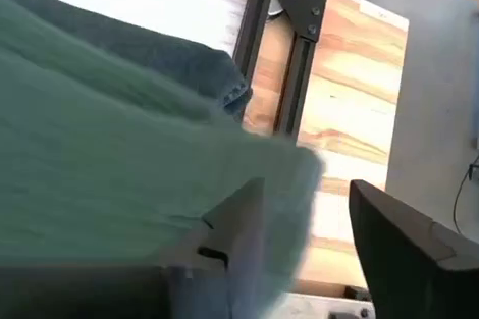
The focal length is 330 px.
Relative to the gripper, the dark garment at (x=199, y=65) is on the left.
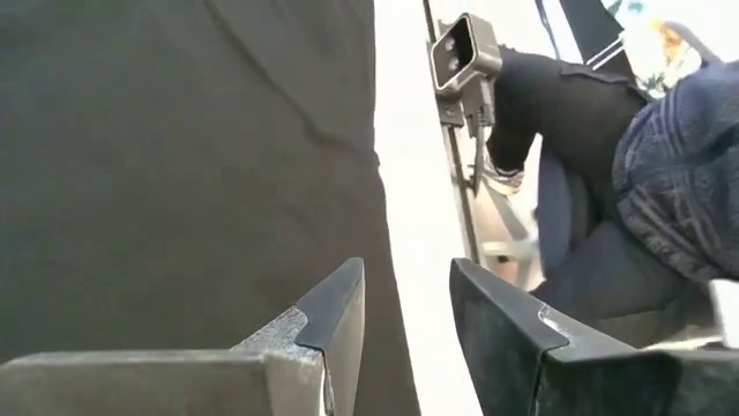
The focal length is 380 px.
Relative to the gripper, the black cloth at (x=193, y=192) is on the left.
